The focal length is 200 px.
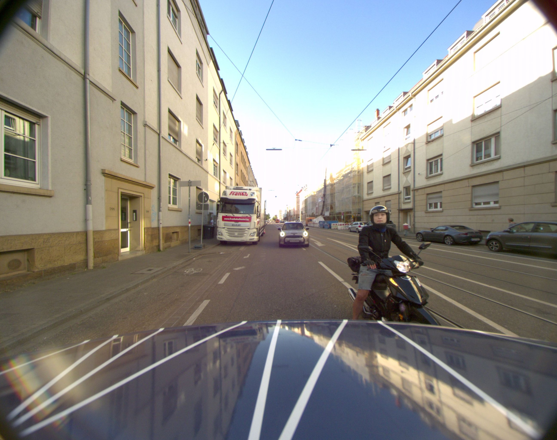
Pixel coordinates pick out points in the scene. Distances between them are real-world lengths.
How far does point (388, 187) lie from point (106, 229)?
27266 mm

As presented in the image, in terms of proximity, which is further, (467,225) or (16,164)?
(467,225)

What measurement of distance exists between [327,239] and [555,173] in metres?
12.5

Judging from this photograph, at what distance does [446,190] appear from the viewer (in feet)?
53.9

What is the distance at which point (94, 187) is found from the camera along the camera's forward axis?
229 inches

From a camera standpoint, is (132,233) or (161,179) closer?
(132,233)

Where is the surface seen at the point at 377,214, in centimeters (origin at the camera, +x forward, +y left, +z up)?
(2747, -1375, 113)

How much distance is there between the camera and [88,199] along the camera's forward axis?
18.4 ft

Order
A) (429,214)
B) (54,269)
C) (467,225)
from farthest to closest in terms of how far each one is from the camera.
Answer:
(429,214) → (467,225) → (54,269)

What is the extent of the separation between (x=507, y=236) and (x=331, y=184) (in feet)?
114

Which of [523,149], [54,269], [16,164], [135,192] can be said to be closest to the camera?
[16,164]

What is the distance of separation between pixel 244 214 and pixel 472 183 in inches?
652

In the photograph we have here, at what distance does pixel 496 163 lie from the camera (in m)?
12.8

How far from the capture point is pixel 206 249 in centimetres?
1061

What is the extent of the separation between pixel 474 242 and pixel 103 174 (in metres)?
17.6

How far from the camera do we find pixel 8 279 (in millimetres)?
4045

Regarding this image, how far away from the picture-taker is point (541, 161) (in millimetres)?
10575

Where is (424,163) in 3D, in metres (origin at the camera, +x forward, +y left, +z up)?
(18.76, -13.93, 5.61)

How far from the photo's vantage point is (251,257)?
8882 millimetres

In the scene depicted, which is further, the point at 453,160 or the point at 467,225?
the point at 453,160

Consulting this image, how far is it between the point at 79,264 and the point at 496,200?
21.4 m

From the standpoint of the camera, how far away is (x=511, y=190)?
1202 cm

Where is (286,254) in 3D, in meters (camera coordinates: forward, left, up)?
(9.33, -0.34, -1.55)
